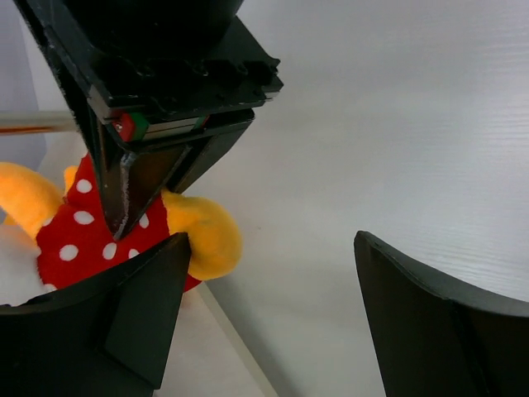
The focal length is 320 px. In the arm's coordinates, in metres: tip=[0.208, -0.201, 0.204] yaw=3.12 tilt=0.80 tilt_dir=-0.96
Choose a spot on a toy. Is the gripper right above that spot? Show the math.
Toy: at (76, 247)
Where the gripper would land: (376, 176)
Offset right in the picture ≈ -0.079 m
Offset up in the picture ≈ -0.004 m
Picture right, in the arm's axes = (cos(yaw), sin(yaw)) = (cos(3.12), sin(3.12)) = (-1.000, 0.022)
Picture up, in the arm's axes = (-sin(yaw), cos(yaw)) = (-0.022, -1.000)
Move = offset right × picture right + offset up × picture up = -0.079 × (-1.000, 0.022) + (-0.004) × (-0.022, -1.000) = (0.079, 0.002) m
Goal = tip + move = (0.208, -0.201) + (0.079, 0.002) = (0.287, -0.199) m
Length of the move = √(0.079² + 0.002²) = 0.079 m
Lined up (within 0.02 m)? 0.079 ≥ 0.02, so no
